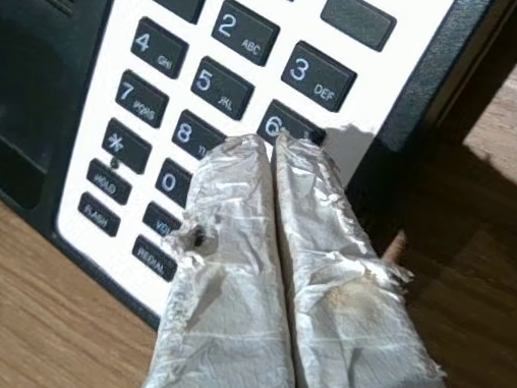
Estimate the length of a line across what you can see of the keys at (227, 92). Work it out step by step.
Physical size ≈ 1.5 cm
Opposite edges: (196, 73), (246, 104)
Size in pixels = √((246 - 196)² + (104 - 73)²) = 59 px
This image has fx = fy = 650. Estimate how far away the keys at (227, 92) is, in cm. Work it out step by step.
Depth = focal length · physical size / size in pixels = 650 · 1.5 / 59 = 16.5 cm
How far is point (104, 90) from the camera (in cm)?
17.4
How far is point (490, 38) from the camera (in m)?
0.131
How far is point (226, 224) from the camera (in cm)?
9.4
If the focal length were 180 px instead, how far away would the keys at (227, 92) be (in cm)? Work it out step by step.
Depth = focal length · physical size / size in pixels = 180 · 1.5 / 59 = 4.6 cm
